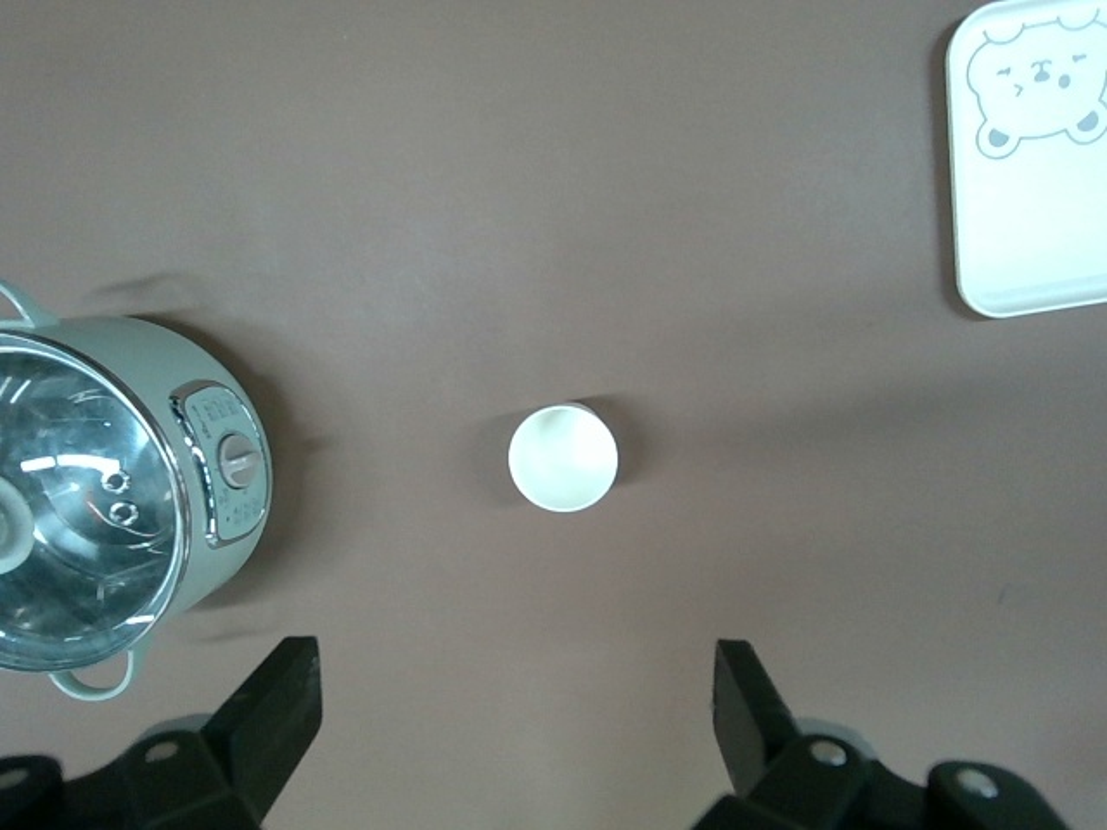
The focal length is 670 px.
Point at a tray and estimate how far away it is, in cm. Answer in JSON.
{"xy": [1028, 59], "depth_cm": 47.9}
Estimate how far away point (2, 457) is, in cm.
47.2
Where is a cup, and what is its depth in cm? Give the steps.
Position in the image: (563, 453)
Opposite edges: (563, 403), (563, 510)
Span in the image = 510 - 403 = 107 px
Actual span: about 8.0 cm
Depth = focal length * actual span / span in the image = 670 * 8.0 / 107 = 50.1 cm
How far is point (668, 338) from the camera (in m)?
0.534
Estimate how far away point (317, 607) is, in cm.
59.7
